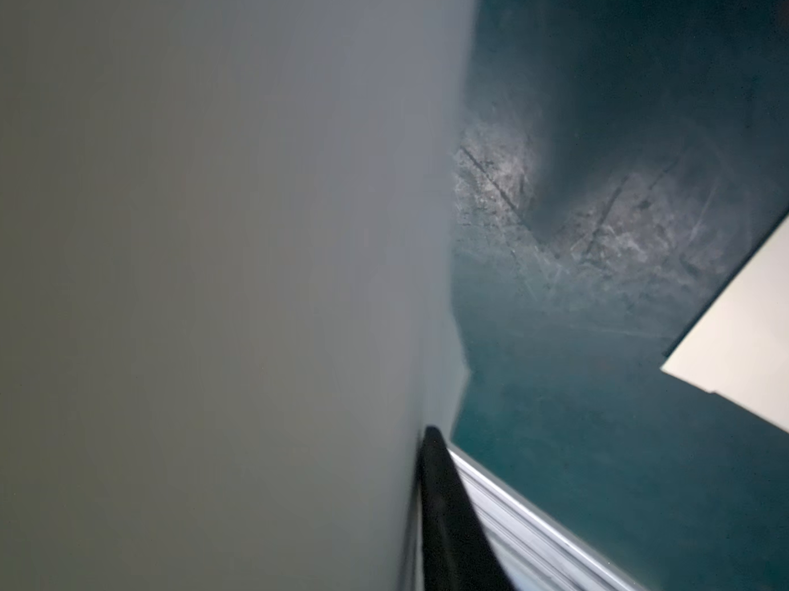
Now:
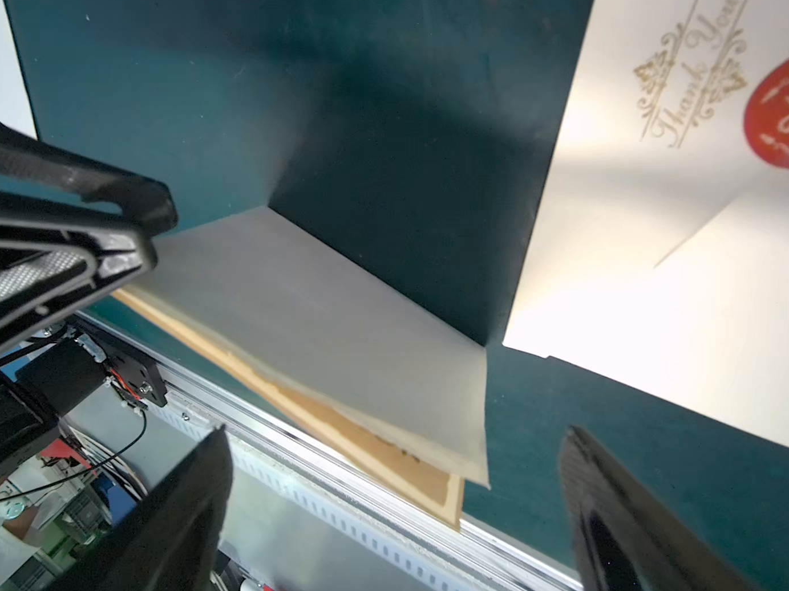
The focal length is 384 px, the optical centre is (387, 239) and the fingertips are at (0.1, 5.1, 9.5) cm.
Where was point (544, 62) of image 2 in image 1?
out of view
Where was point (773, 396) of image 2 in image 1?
out of view
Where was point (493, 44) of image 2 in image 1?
[771, 66]
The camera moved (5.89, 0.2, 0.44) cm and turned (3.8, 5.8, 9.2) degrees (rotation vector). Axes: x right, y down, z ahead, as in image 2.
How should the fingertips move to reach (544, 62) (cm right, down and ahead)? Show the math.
Match in image 1: out of view, so can't triangulate
Estimated depth ≈ 11.9 cm
Right of the camera ≈ 4.9 cm
Down from the camera ≈ -5.1 cm
Offset = (right, down, depth) - fingertips = (4.9, -5.1, 11.9) - (0.1, 5.1, 9.5) = (4.8, -10.2, 2.4) cm
Between the fingers? no
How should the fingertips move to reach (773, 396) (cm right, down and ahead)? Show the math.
Match in image 1: out of view, so can't triangulate
Estimated depth ≈ 13.4 cm
Right of the camera ≈ 13.5 cm
Down from the camera ≈ 5.1 cm
Offset = (right, down, depth) - fingertips = (13.5, 5.1, 13.4) - (0.1, 5.1, 9.5) = (13.4, 0.0, 3.9) cm
Between the fingers? no
